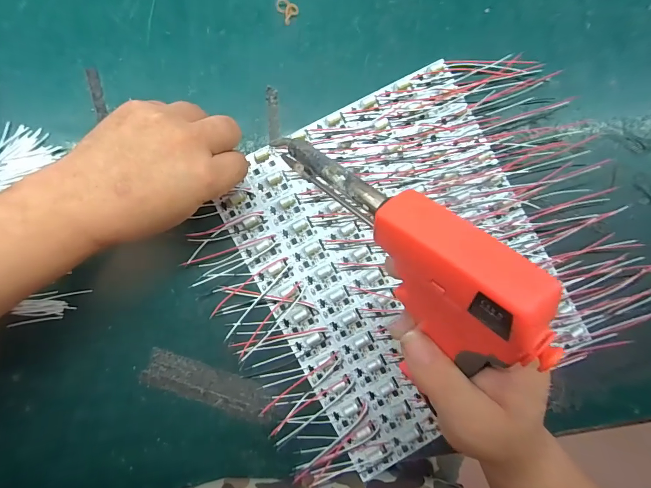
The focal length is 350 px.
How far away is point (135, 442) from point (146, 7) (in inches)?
14.25

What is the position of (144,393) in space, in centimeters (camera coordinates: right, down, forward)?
(-14.8, 12.2, 27.8)

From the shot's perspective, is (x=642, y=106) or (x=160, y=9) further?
(x=642, y=106)

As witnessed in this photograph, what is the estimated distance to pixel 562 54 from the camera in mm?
358

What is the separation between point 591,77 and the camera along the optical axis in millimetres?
357

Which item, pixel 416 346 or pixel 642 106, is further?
pixel 642 106

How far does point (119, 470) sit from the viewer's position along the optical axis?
0.273 m

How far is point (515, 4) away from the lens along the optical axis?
0.351m

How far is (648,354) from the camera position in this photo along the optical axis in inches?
14.11

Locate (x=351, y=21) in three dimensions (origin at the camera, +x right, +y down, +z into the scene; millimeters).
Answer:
(22, -200, 321)

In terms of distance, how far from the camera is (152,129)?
204 millimetres

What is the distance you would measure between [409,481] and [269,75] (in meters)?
0.373

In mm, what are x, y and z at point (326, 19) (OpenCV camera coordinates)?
(0, -200, 318)

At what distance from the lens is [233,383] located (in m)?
0.290

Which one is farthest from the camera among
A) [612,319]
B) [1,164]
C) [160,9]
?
[612,319]

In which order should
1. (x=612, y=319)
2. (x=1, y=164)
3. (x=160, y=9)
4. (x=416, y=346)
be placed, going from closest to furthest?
(x=416, y=346) → (x=1, y=164) → (x=160, y=9) → (x=612, y=319)

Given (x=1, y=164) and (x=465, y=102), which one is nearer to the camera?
(x=1, y=164)

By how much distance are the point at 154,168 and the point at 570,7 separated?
16.18 inches

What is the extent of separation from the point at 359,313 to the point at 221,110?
21.2cm

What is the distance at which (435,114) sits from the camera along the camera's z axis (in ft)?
1.079

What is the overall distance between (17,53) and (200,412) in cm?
32.9

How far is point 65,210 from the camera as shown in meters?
0.189

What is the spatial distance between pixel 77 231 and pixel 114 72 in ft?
0.548
